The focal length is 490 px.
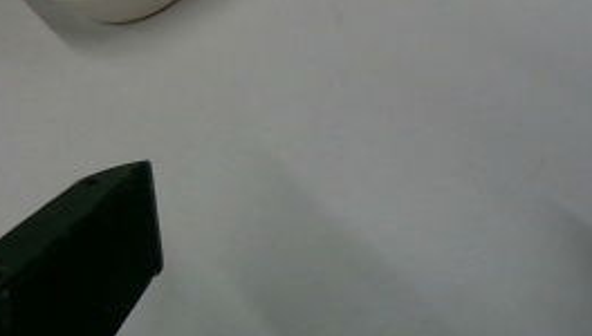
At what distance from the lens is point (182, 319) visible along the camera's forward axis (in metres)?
0.114

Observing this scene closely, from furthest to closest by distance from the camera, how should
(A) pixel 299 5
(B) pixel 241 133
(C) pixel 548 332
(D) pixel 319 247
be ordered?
(A) pixel 299 5
(B) pixel 241 133
(D) pixel 319 247
(C) pixel 548 332

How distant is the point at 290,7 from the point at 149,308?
10.0 centimetres

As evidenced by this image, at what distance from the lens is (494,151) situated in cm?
11.7

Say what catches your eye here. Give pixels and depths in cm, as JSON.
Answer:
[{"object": "bare table", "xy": [505, 75], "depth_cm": 12.8}]

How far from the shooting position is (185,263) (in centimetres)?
12.1

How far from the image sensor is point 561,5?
5.37 inches

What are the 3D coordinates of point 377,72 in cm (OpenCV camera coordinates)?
(2.4, -2.8, 13.8)

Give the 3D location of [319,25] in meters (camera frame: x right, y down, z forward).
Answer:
(0.008, -0.045, 0.153)

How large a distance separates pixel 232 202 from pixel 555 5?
4.36 inches

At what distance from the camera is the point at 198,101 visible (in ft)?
0.481

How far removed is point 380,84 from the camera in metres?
0.136

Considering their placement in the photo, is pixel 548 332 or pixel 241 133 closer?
pixel 548 332

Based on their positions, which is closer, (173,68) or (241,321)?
(241,321)

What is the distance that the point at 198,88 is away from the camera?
0.149 metres

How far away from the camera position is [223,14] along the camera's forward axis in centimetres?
16.4

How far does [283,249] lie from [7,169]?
0.087 meters

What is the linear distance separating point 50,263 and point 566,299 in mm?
93
